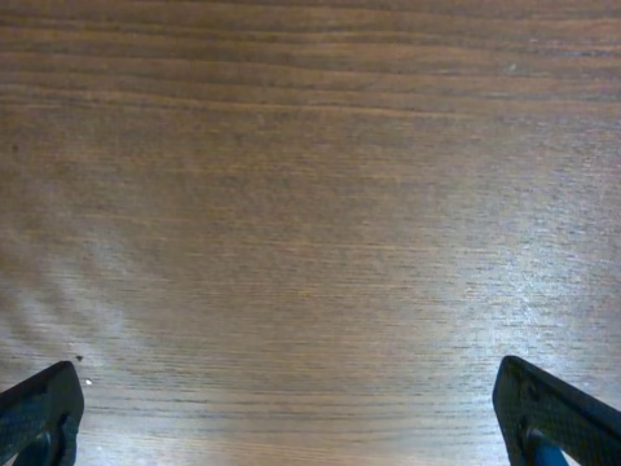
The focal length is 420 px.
[INFO] the surface at <457, 139> → the surface at <135, 135> length: 12 cm
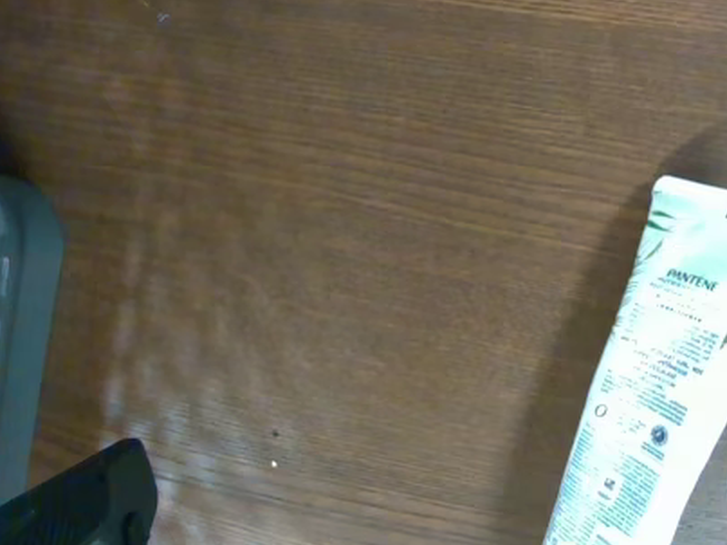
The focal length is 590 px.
[INFO] the surface at <312, 105> → the surface at <285, 322> length: 11 cm
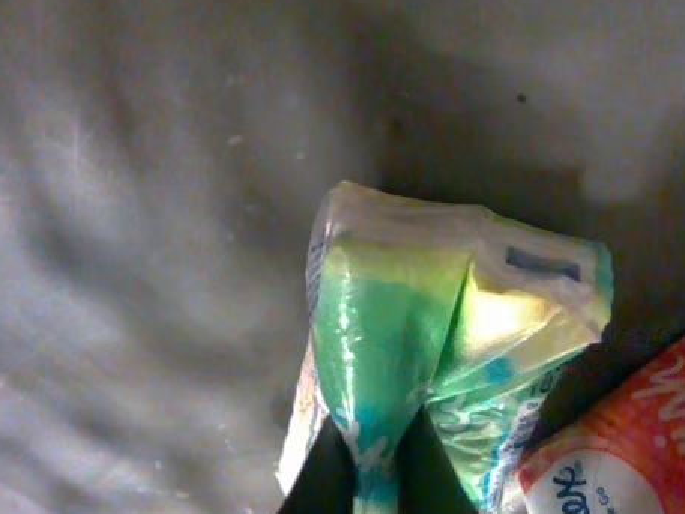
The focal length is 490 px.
[INFO] the surface at <101, 145> → the surface at <200, 221> length: 2 cm
